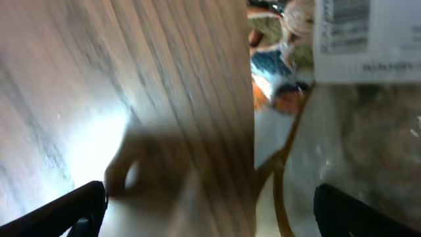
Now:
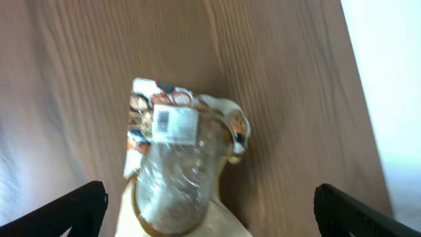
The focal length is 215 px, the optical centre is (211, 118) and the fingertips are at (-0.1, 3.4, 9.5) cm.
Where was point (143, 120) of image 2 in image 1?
[285, 30]
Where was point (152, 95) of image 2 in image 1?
out of view
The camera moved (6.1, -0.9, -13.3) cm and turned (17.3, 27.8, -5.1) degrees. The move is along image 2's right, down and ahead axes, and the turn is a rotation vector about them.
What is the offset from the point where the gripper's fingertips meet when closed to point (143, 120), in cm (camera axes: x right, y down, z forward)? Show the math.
Same point in image 1: (285, 30)
Lens distortion: small
Corrected for the turn = (285, 30) rotated by (-17.3, -27.8, 5.1) degrees = (180, 104)
Shift in x = 180 − 143 = 37 px
Pixels from centre = 180 − 211 = -31 px
Depth = (focal length × move right − pixels from centre × move ahead) ÷ shift = (215 × 6.1 − (-31) × (-13.3)) ÷ 37 = (1311.5 − 412.3) ÷ 37 = 899.2 ÷ 37 = 24.3 cm
Right of the camera = (x − centre x) × depth ÷ focal length = (143 − 211) × 24.3 ÷ 215 = -7.7 cm
Down from the camera = (y − centre y) × depth ÷ focal length = (120 − 118) × 24.3 ÷ 215 = 0.2 cm
Offset = (right, down, depth) − fingertips = (-7.7, 0.2, 24.3) − (-0.1, 3.4, 9.5) = (-7.6, -3.2, 14.8) cm
Between the fingers? no
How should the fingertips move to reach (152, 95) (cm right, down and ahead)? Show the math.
Same point in image 1: out of view, so can't triangulate
Depth by eye ≈ 24.3 cm
Right of the camera = (x − centre x) × depth ÷ focal length = (152 − 211) × 24.3 ÷ 215 = -6.7 cm
Down from the camera = (y − centre y) × depth ÷ focal length = (95 − 118) × 24.3 ÷ 215 = -2.6 cm
Offset = (right, down, depth) − fingertips = (-6.7, -2.6, 24.3) − (-0.1, 3.4, 9.5) = (-6.6, -6.0, 14.8) cm
Between the fingers? no
